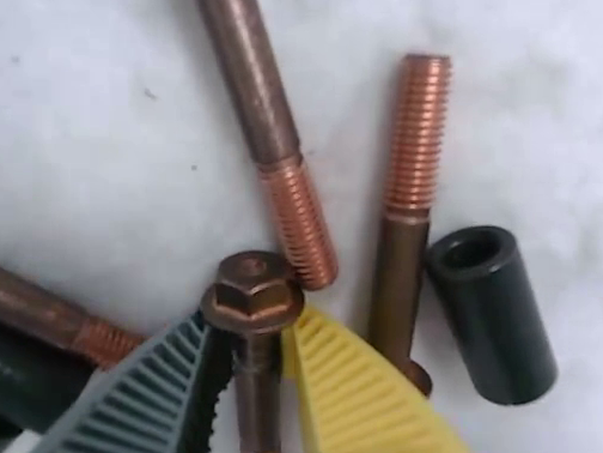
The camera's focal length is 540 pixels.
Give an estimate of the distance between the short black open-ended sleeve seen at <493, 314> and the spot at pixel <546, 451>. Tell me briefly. 6 centimeters or so.
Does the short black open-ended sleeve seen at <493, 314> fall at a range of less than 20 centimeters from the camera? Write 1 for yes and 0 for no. 1
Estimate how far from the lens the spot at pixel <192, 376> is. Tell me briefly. 10 centimeters from the camera.
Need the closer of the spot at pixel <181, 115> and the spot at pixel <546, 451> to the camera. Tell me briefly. Should be the spot at pixel <181, 115>.
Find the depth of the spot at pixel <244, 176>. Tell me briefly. Close to 12 centimeters.
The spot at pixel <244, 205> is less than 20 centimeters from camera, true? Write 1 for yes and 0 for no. 1
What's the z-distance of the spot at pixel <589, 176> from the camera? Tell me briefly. Maybe 12 centimeters.
